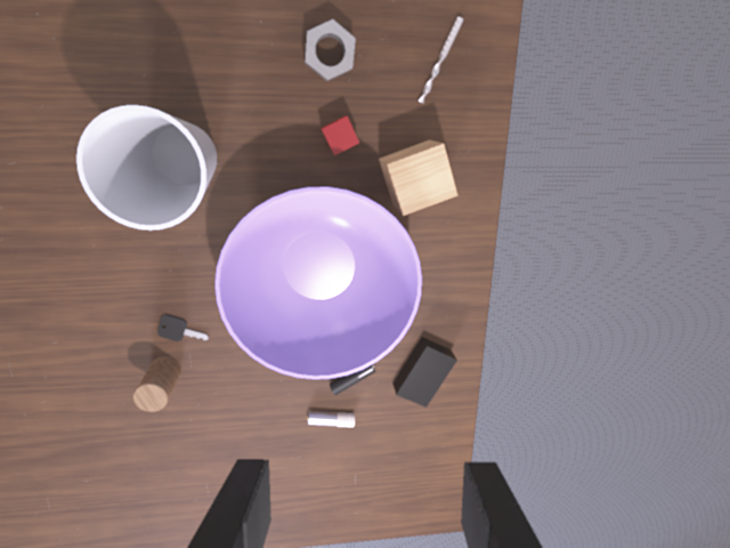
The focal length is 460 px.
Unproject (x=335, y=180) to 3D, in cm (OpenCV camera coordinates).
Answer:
(-2.7, -8.6, 42.2)

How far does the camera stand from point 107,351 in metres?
0.450

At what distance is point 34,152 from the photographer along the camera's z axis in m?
0.384

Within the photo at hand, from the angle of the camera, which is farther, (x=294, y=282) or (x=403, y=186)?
(x=294, y=282)

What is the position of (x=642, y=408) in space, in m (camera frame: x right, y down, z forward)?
(0.821, 0.396, 1.345)

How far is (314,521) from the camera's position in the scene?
0.555 meters

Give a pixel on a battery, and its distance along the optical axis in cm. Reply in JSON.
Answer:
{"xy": [351, 379], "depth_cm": 47.9}

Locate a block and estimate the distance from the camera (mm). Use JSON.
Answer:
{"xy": [419, 176], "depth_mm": 382}

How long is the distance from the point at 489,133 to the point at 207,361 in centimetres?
35.8

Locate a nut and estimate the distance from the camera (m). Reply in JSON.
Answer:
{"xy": [341, 38], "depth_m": 0.365}

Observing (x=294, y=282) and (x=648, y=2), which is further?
(x=648, y=2)

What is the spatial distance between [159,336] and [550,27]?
3.211ft

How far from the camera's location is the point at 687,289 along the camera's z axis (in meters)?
1.225

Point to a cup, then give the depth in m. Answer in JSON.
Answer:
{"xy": [145, 166], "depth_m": 0.377}

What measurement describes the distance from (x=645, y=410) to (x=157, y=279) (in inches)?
56.43

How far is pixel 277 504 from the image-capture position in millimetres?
540

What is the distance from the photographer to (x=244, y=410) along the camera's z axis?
1.613 ft

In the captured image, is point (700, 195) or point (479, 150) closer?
point (479, 150)

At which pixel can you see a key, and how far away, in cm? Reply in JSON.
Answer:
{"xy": [177, 329], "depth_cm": 44.8}

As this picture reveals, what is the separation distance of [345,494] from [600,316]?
37.49 inches

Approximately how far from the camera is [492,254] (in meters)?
0.465

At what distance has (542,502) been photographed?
142.5 centimetres

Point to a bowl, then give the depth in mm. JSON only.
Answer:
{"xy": [318, 282], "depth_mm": 449}
